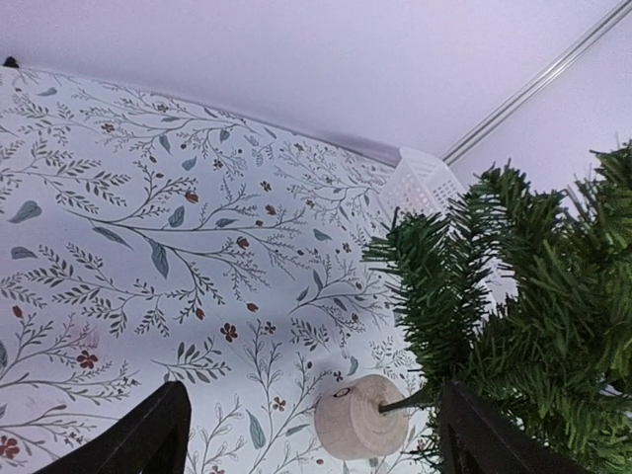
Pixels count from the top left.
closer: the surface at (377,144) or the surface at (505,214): surface at (505,214)
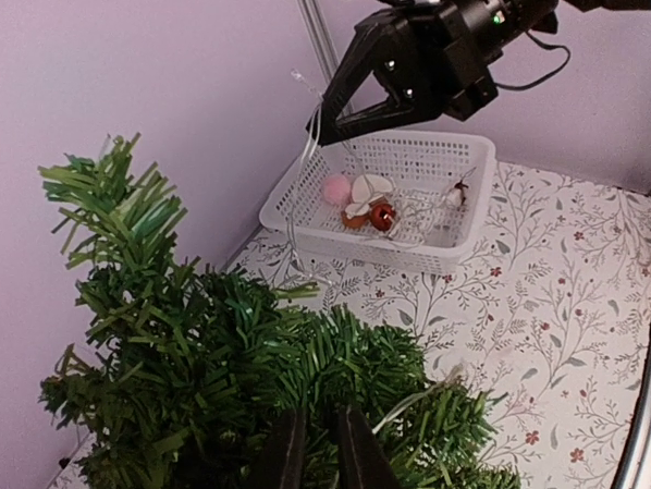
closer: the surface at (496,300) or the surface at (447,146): surface at (496,300)
